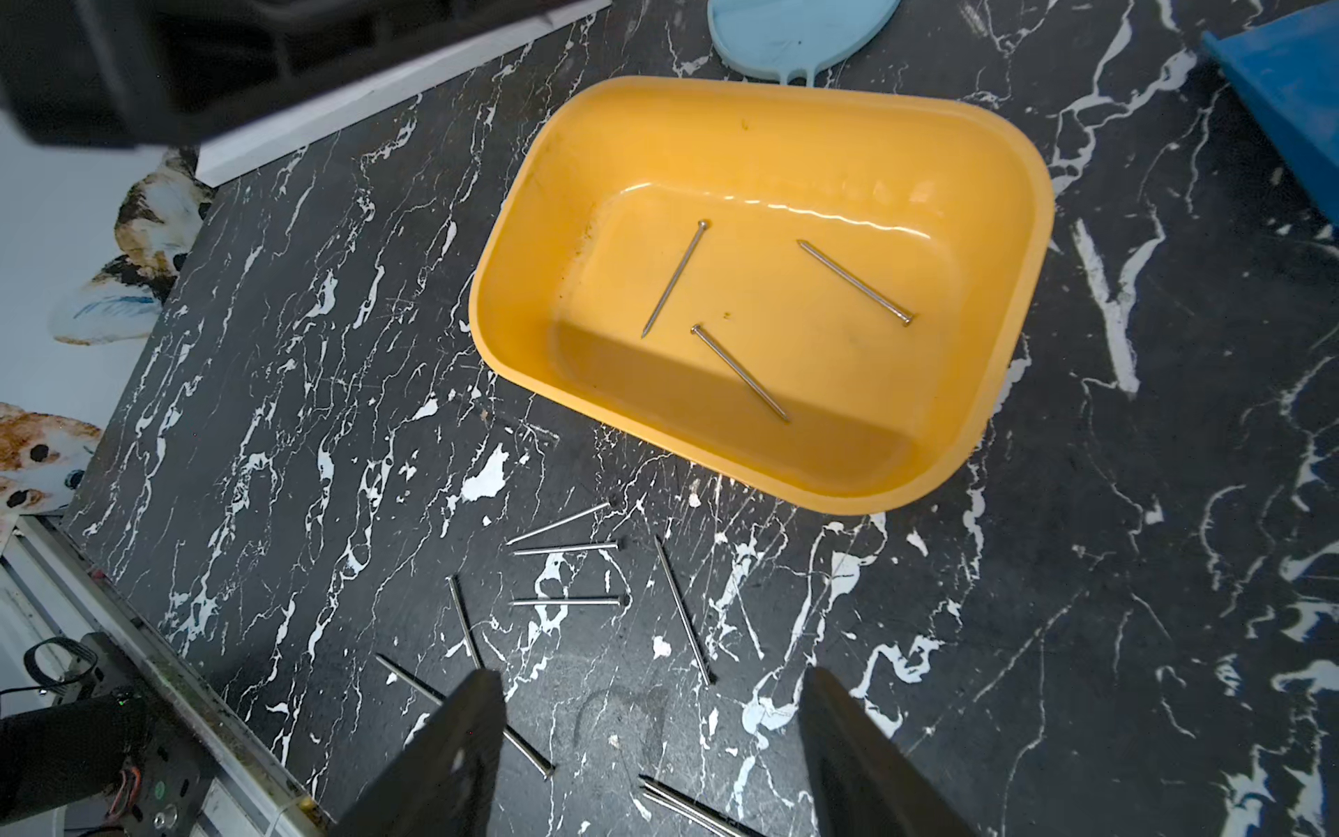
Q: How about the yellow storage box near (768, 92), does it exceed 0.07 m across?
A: Yes.
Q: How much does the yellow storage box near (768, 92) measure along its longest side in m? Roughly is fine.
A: 0.25 m.
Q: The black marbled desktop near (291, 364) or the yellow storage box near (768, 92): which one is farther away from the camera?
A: The black marbled desktop.
